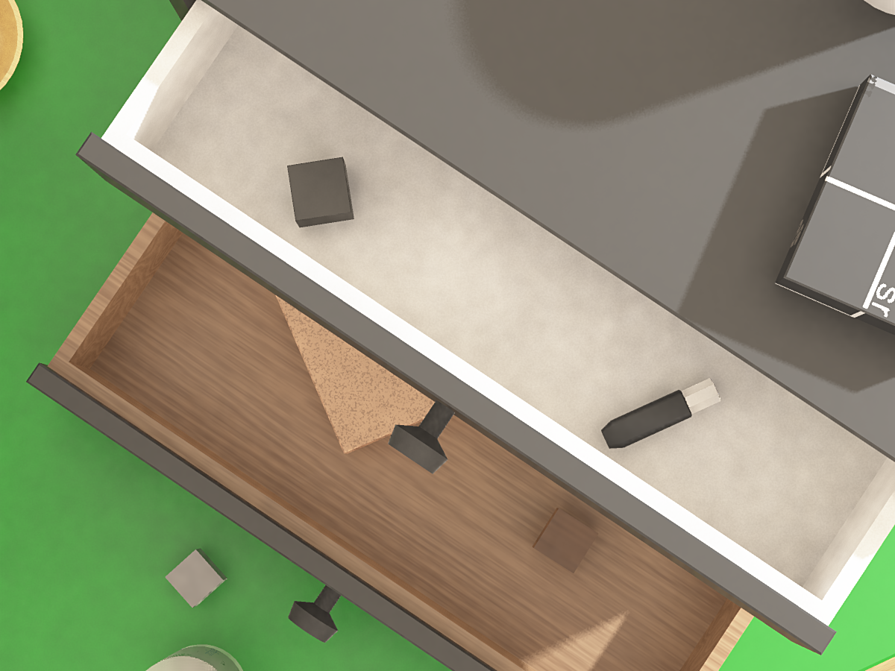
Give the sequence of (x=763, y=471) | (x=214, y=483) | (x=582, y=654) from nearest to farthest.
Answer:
(x=763, y=471), (x=214, y=483), (x=582, y=654)

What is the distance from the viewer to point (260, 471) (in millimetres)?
1200

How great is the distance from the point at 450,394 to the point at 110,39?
1.347 ft

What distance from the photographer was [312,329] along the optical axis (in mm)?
1177

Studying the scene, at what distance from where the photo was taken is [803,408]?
100.4 centimetres

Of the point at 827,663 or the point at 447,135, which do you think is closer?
the point at 447,135

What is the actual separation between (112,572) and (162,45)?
0.297 m

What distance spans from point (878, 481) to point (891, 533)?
0.771ft

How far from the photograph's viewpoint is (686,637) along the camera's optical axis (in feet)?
3.914

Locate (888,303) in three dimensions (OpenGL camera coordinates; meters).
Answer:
(0.179, 0.013, -0.886)

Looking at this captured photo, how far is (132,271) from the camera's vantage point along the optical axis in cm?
114.7

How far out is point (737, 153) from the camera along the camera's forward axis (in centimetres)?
91.7

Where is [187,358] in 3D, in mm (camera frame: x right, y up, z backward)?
(-144, -13, -1205)

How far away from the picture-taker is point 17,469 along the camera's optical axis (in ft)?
3.992

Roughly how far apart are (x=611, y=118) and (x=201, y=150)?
0.681 feet

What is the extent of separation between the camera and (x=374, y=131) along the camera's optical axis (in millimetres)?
1014

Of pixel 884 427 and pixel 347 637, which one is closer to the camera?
pixel 884 427
